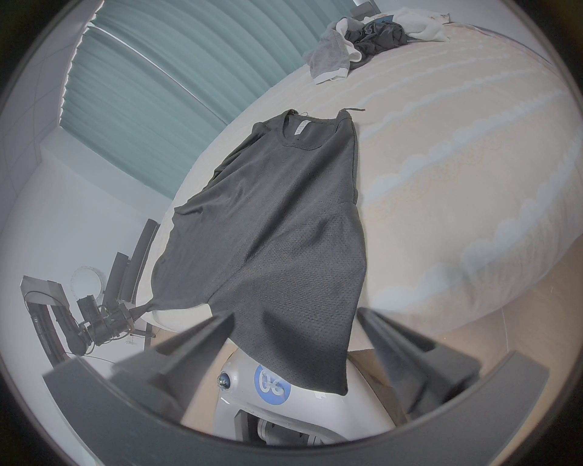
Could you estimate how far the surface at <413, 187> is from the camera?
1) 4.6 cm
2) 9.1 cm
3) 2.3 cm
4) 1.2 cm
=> 2
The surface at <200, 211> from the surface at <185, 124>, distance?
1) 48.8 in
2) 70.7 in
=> 2
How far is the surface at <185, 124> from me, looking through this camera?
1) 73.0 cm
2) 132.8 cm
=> 2
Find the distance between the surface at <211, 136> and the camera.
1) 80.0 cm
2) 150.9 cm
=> 2
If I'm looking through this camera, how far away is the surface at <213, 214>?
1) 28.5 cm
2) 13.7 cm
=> 1
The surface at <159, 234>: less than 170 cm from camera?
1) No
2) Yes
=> 2
